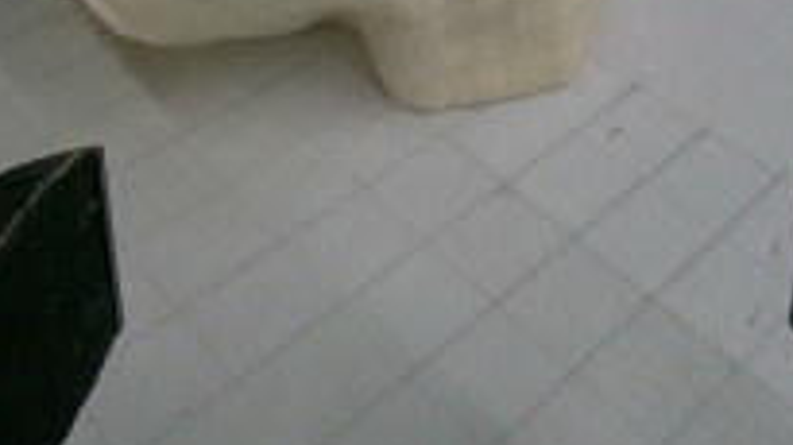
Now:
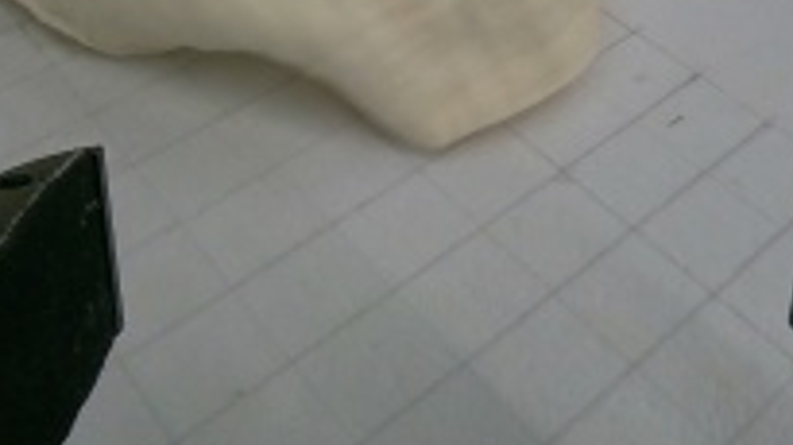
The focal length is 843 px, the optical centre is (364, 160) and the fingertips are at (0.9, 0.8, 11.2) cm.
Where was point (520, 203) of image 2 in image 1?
[463, 216]
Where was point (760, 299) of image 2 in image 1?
[696, 302]
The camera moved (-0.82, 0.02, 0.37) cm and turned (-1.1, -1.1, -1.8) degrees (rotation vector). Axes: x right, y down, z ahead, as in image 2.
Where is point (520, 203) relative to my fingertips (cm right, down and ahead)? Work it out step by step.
Match in image 1: (463, 216)
Lens distortion: small
Without the rotation = (463, 216) rotated by (1.1, 1.1, 1.8) degrees = (478, 203)
Parallax in x = 478 - 520 = -42 px
Pixels from centre = 478 - 364 = 114 px
Depth = (focal length · move right - pixels from centre · move ahead) / parallax = (843 · (-0.82) - 114 · 0.37) / (-42) = (-691.26 - 42.18) / (-42) = -733.44 / (-42) = 17.5 cm
Right of the camera = (x - centre x) · depth / focal length = (520 - 364) · 17.5 / 843 = 3.2 cm
Down from the camera = (y - centre y) · depth / focal length = (203 - 160) · 17.5 / 843 = 0.9 cm
Offset = (right, down, depth) - fingertips = (3.2, 0.9, 17.5) - (0.9, 0.8, 11.2) = (2.3, 0.1, 6.3) cm
Would the fingertips close on that exact spot? no
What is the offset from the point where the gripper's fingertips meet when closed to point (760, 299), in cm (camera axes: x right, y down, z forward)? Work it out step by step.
Match in image 1: (696, 302)
Lens distortion: small
Without the rotation = (696, 302) rotated by (1.1, 1.1, 1.8) degrees = (709, 297)
Parallax in x = 709 - 760 = -51 px
Pixels from centre = 709 - 364 = 345 px
Depth = (focal length · move right - pixels from centre · move ahead) / parallax = (843 · (-0.82) - 345 · 0.37) / (-51) = (-691.26 - 127.65) / (-51) = -818.91 / (-51) = 16.1 cm
Right of the camera = (x - centre x) · depth / focal length = (760 - 364) · 16.1 / 843 = 7.6 cm
Down from the camera = (y - centre y) · depth / focal length = (299 - 160) · 16.1 / 843 = 2.7 cm
Offset = (right, down, depth) - fingertips = (7.6, 2.7, 16.1) - (0.9, 0.8, 11.2) = (6.7, 1.9, 4.9) cm
Would the fingertips close on that exact spot? no
